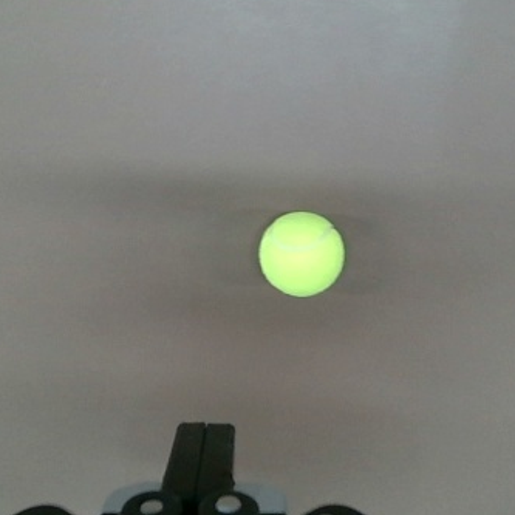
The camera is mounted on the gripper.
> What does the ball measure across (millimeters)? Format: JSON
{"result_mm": 64}
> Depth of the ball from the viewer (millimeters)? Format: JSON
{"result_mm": 432}
